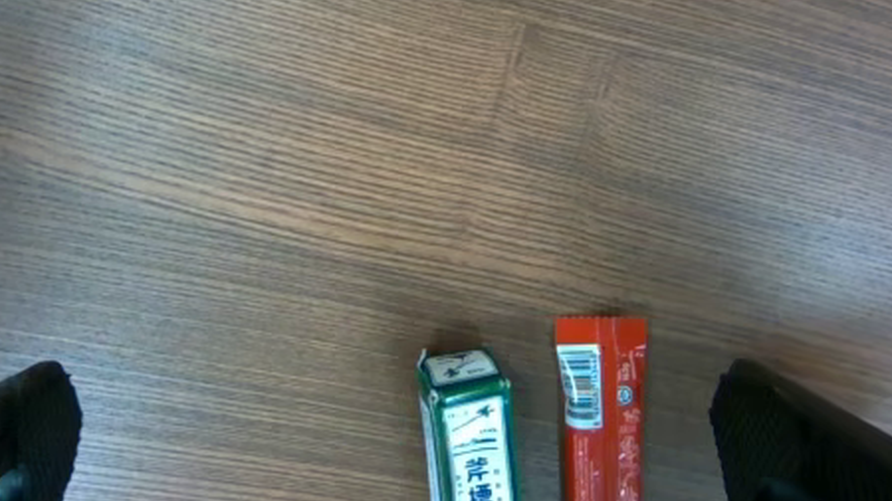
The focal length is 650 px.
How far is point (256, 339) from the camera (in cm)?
24.0
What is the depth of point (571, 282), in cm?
25.0
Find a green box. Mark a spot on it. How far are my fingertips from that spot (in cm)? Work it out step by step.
Where the fingertips would meet: at (393, 397), depth ~ 9.5 cm
Green box: at (466, 389), depth ~ 22.3 cm
Ahead = object depth - fingertip depth = 22.3 - 9.5 = 12.8 cm
Right of the fingertips ~ 2.4 cm
Down from the fingertips ~ 4.2 cm
Distance = sqrt(ahead**2 + right**2 + down**2) = sqrt(12.8**2 + 2.4**2 + 4.2**2) = 13.7 cm
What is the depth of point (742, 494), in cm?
8.8
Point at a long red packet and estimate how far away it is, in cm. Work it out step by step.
Position in the image: (599, 339)
Edges: (565, 420), (641, 420)
Apparent size = 641 - 565 = 76 px
Actual size ~ 3.0 cm
Distance = focal length * actual size / apparent size = 650 * 3.0 / 76 = 25.7 cm
